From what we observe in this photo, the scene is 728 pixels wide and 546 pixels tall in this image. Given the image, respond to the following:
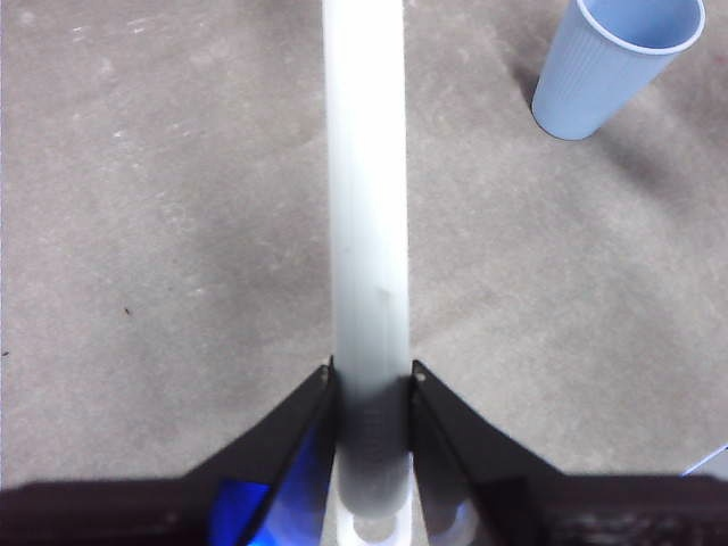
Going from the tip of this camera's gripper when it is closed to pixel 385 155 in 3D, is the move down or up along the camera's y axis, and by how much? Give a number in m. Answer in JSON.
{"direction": "up", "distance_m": 0.056}

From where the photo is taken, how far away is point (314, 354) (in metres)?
0.330

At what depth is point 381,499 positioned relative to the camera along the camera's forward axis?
0.384 ft

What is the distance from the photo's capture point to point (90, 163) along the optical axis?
0.367m

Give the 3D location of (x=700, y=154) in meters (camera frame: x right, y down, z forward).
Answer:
(0.264, -0.097, 0.419)

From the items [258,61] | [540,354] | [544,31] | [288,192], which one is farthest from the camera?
[544,31]

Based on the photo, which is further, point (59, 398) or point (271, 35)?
point (271, 35)

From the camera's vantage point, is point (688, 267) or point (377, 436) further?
point (688, 267)

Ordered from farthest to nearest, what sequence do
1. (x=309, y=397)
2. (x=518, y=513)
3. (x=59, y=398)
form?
(x=59, y=398) → (x=309, y=397) → (x=518, y=513)

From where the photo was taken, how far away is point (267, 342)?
330 millimetres

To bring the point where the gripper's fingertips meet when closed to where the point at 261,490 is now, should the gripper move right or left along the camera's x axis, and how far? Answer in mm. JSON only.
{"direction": "left", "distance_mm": 17}

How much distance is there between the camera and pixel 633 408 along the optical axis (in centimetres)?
33.6

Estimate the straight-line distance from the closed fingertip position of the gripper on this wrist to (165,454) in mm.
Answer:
228

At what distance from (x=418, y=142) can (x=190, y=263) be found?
19.0 cm

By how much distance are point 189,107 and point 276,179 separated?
0.297ft

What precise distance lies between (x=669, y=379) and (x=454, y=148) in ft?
0.726

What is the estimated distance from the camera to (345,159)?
0.114m

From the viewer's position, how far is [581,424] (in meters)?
0.329

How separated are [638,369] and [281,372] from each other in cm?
23.6

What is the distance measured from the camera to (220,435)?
30.7cm

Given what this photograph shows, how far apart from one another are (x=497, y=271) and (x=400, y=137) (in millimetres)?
264

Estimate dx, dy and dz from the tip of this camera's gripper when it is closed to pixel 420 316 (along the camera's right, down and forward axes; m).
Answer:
(0.031, -0.001, 0.224)

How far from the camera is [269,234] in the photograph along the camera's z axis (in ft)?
1.177

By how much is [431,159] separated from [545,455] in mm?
221

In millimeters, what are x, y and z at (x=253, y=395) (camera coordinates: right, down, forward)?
(-73, 75, 317)

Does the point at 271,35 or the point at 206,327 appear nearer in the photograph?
the point at 206,327

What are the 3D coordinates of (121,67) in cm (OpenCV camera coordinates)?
(-19.3, -15.9, 39.9)
